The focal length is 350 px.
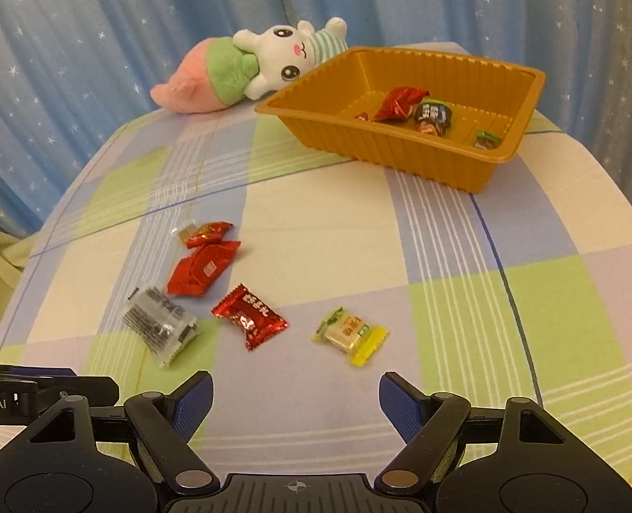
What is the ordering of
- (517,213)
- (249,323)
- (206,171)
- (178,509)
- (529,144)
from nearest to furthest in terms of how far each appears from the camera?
(178,509) < (249,323) < (517,213) < (529,144) < (206,171)

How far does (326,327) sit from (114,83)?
2.802 feet

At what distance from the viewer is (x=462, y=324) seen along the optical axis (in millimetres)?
219

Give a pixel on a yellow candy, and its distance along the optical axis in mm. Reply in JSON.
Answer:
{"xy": [351, 332], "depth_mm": 224}

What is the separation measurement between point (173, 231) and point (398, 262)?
9.73 inches

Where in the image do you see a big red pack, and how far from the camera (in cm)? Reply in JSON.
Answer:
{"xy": [200, 269], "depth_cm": 28.5}

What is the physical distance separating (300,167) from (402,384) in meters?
0.31

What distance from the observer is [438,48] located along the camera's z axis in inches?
22.61

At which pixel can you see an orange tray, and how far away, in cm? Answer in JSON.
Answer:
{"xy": [396, 149], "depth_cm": 30.3}

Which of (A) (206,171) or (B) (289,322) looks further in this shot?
(A) (206,171)

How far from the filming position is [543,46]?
610 mm

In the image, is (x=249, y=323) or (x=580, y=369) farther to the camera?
(x=249, y=323)

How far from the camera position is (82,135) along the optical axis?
818mm

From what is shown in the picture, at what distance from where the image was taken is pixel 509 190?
0.948 ft

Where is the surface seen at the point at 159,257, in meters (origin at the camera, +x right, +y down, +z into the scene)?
(-0.165, -0.002, 0.348)

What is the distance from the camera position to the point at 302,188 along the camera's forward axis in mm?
359

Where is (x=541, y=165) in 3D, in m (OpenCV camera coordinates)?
(0.232, -0.100, 0.301)

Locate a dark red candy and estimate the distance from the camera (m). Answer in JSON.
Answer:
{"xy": [249, 319], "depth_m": 0.247}

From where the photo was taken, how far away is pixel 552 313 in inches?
8.01

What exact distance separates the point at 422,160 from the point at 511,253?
0.11m

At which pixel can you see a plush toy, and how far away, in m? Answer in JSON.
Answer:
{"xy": [249, 64], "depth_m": 0.505}

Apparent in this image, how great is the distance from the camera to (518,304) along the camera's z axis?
0.710 feet
